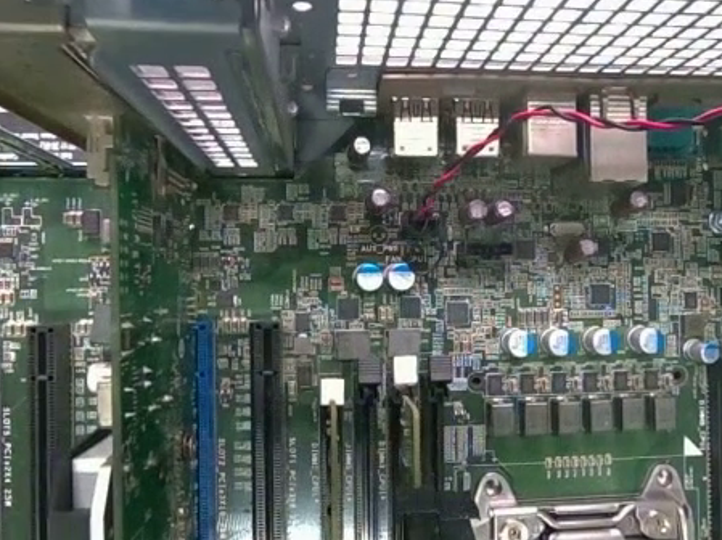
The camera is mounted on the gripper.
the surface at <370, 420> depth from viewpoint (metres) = 0.189
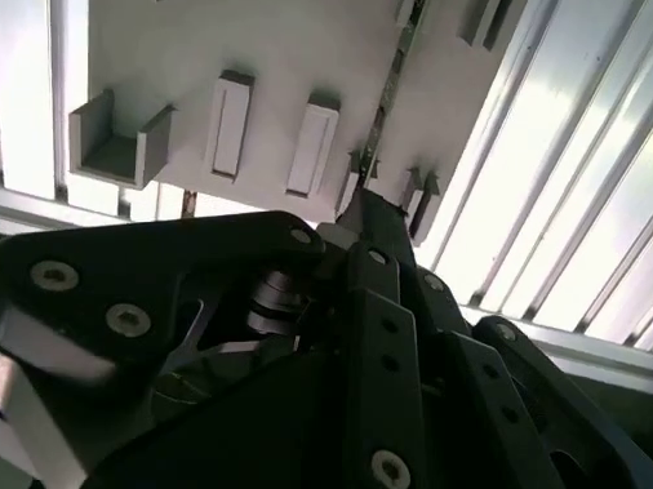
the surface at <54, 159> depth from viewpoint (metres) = 0.313
